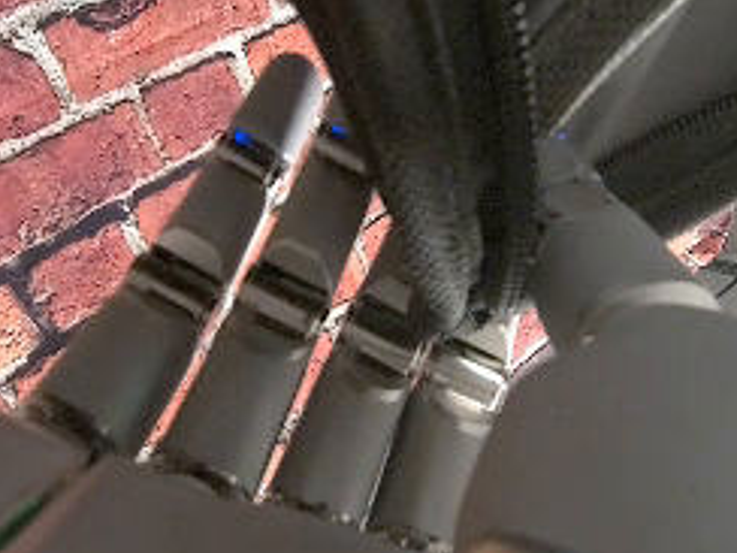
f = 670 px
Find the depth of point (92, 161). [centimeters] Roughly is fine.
55
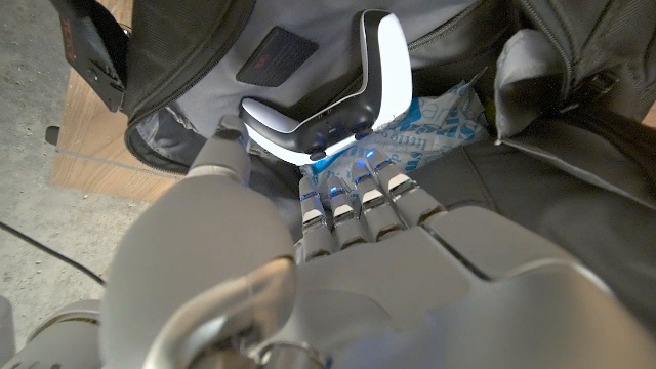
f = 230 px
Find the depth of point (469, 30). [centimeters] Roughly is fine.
17
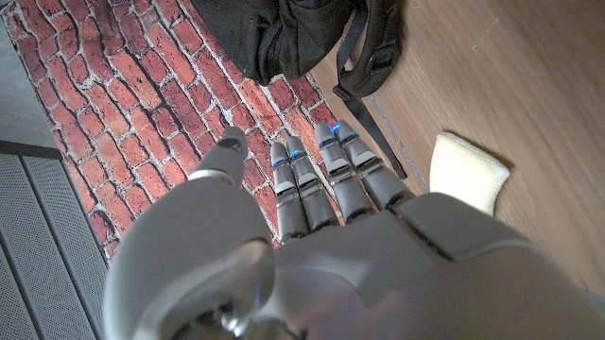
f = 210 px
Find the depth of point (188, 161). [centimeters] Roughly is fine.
67
